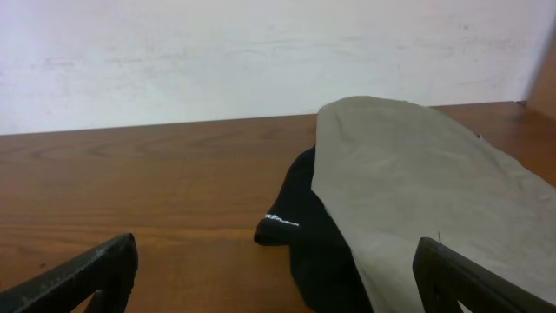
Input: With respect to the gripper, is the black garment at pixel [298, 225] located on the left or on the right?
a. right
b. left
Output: a.
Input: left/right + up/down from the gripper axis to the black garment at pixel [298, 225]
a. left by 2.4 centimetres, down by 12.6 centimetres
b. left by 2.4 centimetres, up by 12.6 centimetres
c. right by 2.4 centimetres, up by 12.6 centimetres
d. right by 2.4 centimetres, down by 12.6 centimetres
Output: d.
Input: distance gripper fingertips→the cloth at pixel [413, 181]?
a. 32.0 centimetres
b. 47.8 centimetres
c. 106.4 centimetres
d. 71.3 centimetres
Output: a.
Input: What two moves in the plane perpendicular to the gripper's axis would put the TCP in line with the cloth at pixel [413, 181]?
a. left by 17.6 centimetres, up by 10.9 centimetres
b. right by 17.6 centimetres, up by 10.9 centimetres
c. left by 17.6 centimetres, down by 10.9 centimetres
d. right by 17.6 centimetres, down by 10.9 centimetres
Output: d.
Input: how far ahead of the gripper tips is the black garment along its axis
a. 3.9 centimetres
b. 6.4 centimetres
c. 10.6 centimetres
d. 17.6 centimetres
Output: d.
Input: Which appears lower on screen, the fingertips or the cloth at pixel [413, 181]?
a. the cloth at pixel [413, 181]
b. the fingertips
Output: b.
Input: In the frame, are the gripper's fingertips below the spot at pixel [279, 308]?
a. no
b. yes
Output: a.
